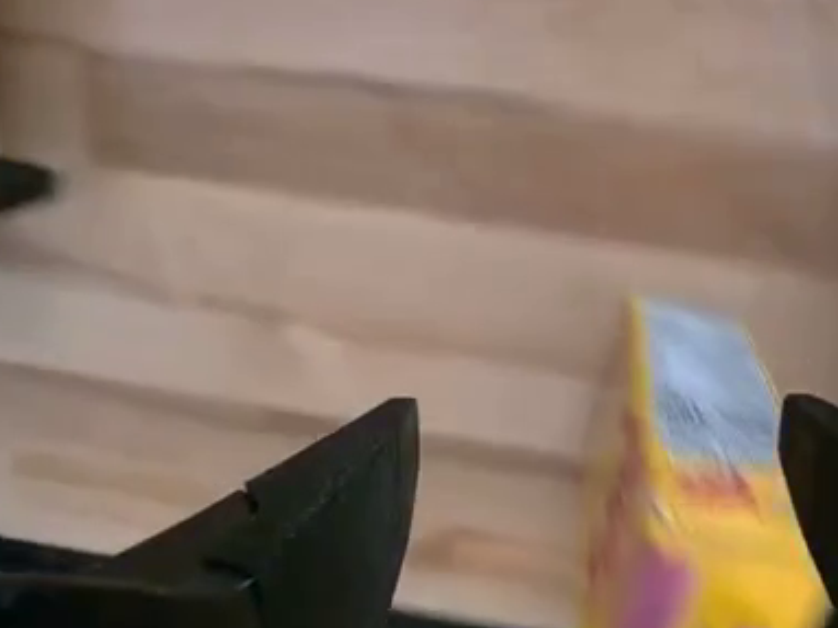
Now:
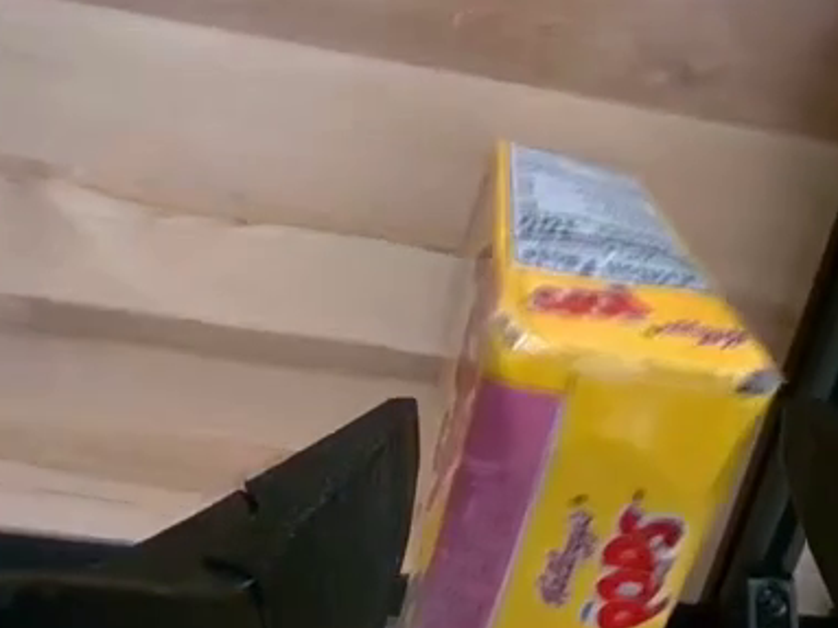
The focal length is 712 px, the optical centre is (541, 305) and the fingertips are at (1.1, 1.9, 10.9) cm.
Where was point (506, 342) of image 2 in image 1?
[655, 522]
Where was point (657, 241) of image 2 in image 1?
[759, 413]
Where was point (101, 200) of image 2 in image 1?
[325, 337]
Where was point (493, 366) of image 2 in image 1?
[647, 537]
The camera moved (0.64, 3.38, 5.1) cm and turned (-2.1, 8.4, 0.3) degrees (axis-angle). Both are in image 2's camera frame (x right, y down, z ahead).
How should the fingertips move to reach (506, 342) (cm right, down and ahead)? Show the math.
In image 1: (655, 522)
Lens distortion: small
Corrected for the turn = (655, 522) rotated by (2.1, -8.4, -0.3) degrees = (550, 491)
Shift in y = 491 - 342 = 149 px
Pixels from centre = 491 - 305 = 186 px
Depth = (focal length * move down - pixels from centre * move ahead) / shift = (712 * 3.38 - 186 * 5.1) / 149 = (2406.56 - 948.6) / 149 = 1457.96 / 149 = 9.8 cm
Right of the camera = (x - centre x) * depth / focal length = (506 - 541) * 9.8 / 712 = -0.5 cm
Down from the camera = (y - centre y) * depth / focal length = (342 - 305) * 9.8 / 712 = 0.5 cm
From the fingertips = (right, down, depth) - fingertips = (-0.5, 0.5, 9.8) - (1.1, 1.9, 10.9) = (-1.6, -1.4, -1.1) cm
Would the fingertips close on that exact spot? maybe
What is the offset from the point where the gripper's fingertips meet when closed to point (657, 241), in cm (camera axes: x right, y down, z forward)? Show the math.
In image 1: (759, 413)
Lens distortion: small
Corrected for the turn = (759, 413) rotated by (2.1, -8.4, -0.3) degrees = (649, 382)
Shift in y = 382 - 241 = 141 px
Pixels from centre = 382 - 305 = 77 px
Depth = (focal length * move down - pixels from centre * move ahead) / shift = (712 * 3.38 - 77 * 5.1) / 141 = (2406.56 - 392.7) / 141 = 2013.86 / 141 = 14.3 cm
Right of the camera = (x - centre x) * depth / focal length = (657 - 541) * 14.3 / 712 = 2.3 cm
Down from the camera = (y - centre y) * depth / focal length = (241 - 305) * 14.3 / 712 = -1.3 cm
From the fingertips = (right, down, depth) - fingertips = (2.3, -1.3, 14.3) - (1.1, 1.9, 10.9) = (1.2, -3.2, 3.4) cm
Would the fingertips close on that exact spot? no
